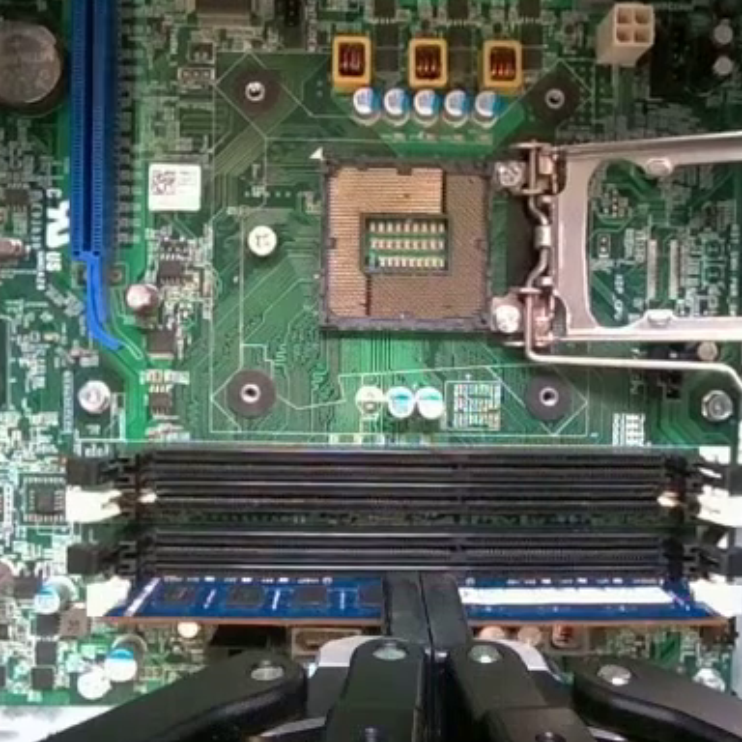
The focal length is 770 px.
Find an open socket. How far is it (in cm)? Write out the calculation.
Pixel: (402, 242)
Edges: (328, 246), (488, 250)
Apparent size = √((488 − 328)² + (250 − 246)²) = 160 px
Real size ≈ 4.0 cm
Distance from the camera = focal length × real size ÷ apparent size = 770 × 4.0 ÷ 160 = 19.2 cm
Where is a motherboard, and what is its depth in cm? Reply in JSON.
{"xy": [252, 335], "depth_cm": 19.2}
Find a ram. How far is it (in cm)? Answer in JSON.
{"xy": [252, 599], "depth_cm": 17.8}
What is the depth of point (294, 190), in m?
0.191
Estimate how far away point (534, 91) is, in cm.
19.1
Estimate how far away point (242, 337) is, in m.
0.192
